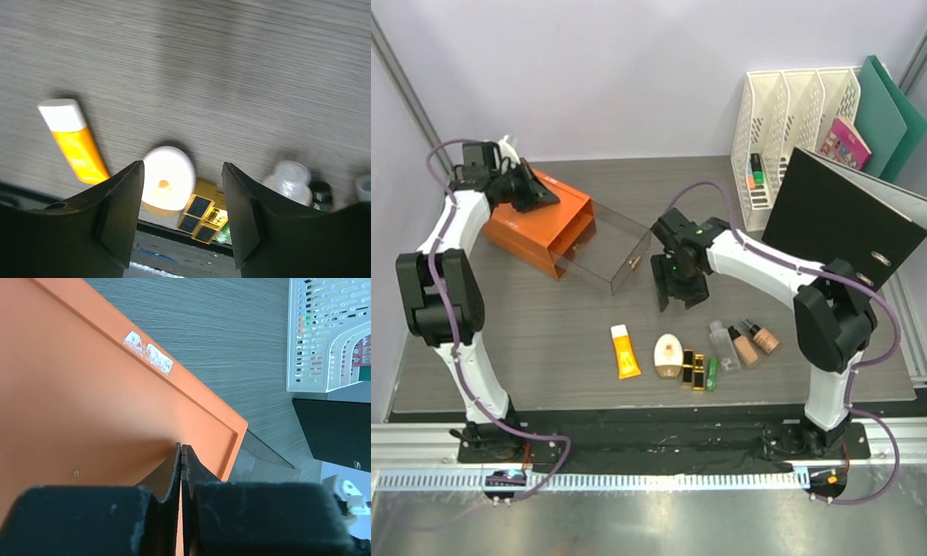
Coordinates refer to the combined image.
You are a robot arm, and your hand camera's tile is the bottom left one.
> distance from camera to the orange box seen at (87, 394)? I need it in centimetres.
Approx. 11.7 centimetres
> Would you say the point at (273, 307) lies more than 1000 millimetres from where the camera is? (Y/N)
N
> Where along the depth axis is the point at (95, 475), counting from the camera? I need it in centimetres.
Approx. 12.8 centimetres
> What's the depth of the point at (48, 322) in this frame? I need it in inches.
Approx. 4.0 inches
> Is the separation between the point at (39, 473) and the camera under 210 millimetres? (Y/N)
Y
